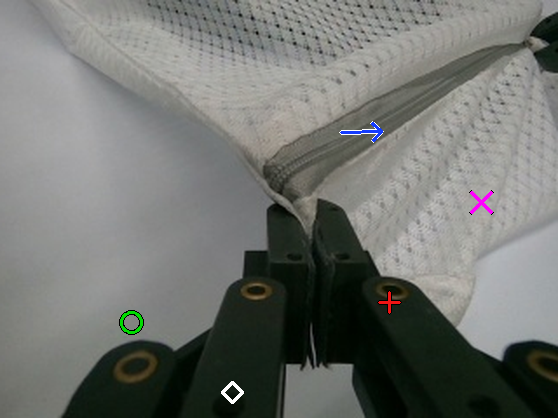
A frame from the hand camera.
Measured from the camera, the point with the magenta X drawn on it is 18.5 cm away.
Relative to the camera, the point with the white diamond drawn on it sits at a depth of 4.9 cm.
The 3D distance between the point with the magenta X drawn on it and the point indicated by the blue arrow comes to 6.3 cm.
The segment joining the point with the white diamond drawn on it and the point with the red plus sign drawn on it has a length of 3.3 cm.
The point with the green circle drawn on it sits 14.1 cm from the camera.
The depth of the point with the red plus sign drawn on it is 6.8 cm.
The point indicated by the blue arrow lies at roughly 17.1 cm from the camera.
